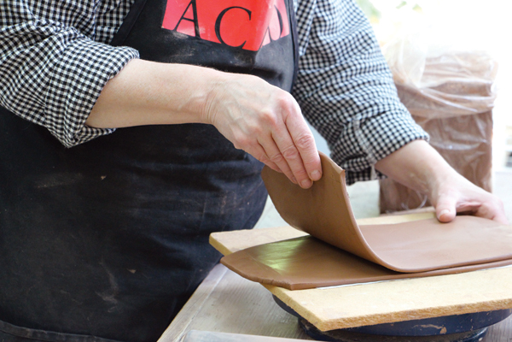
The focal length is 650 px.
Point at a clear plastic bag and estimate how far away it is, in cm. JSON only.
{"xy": [445, 110], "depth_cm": 122.3}
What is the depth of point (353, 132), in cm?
102.6
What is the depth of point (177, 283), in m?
0.886
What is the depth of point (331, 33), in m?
1.031
